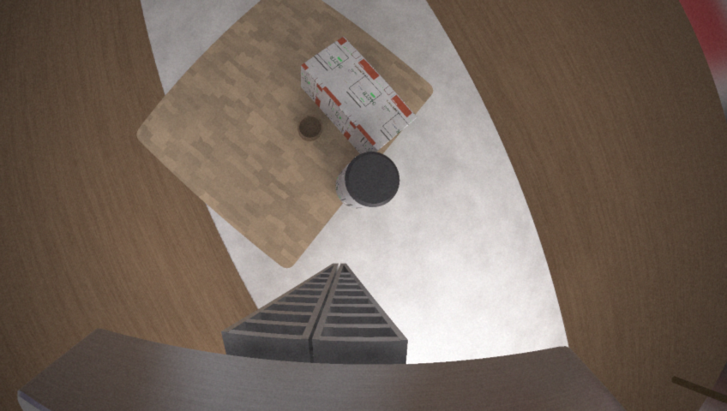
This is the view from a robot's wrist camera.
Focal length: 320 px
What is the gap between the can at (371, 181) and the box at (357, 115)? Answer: 1 cm
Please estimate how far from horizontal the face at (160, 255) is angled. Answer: 0°
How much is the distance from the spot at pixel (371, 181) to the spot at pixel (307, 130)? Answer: 17 cm
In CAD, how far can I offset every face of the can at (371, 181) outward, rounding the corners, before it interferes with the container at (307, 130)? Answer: 6 cm
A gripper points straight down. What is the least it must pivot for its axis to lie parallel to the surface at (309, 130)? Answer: 90°
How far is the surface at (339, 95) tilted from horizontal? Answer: 0°
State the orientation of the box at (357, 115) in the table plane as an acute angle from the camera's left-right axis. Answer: 48°
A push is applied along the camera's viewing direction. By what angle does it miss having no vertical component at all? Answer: 80°
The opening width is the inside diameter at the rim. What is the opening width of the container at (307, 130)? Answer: 3 cm
